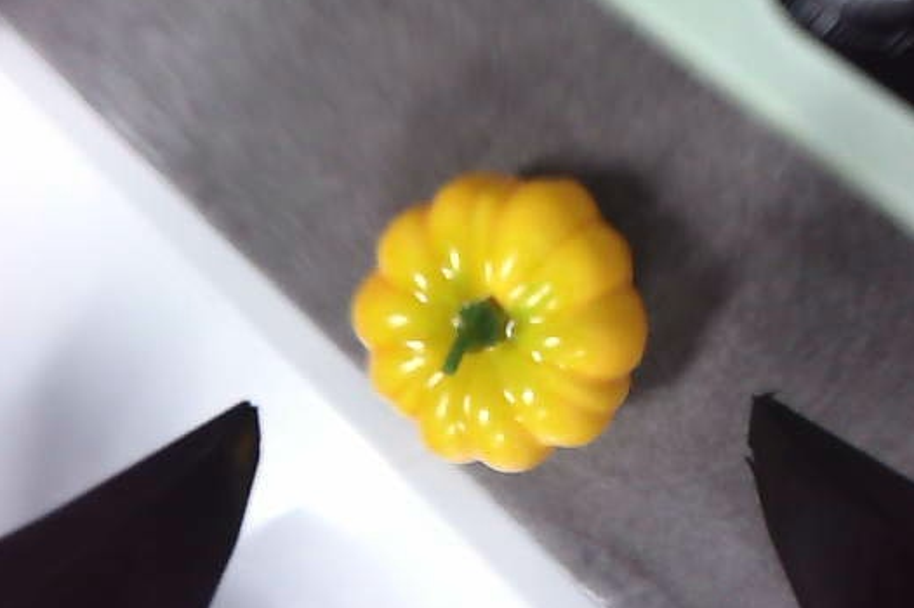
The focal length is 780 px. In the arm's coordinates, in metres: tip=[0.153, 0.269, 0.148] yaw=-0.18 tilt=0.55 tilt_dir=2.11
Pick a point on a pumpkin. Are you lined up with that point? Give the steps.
Pumpkin: pixel (501, 320)
Going straight down, the gripper lands at: (622, 366)
Error right in the image ≈ -0.029 m
Error up in the image ≈ 0.011 m
Image right, in the arm's axes = (cos(yaw), sin(yaw)) = (cos(-0.18), sin(-0.18)) = (0.984, -0.179)
Image up, in the arm's axes = (-sin(yaw), cos(yaw)) = (0.179, 0.984)
Move = error right * image right + error up * image up = -0.029 * (0.984, -0.179) + 0.011 * (0.179, 0.984) = (-0.027, 0.016) m
New position = tip + move = (0.153, 0.269) + (-0.027, 0.016) = (0.126, 0.285) m
Distance to move = sqrt((-0.027)^2 + 0.016^2) = 0.031 m
Lined up (within 0.02 m)? 0.031 >= 0.02, so no
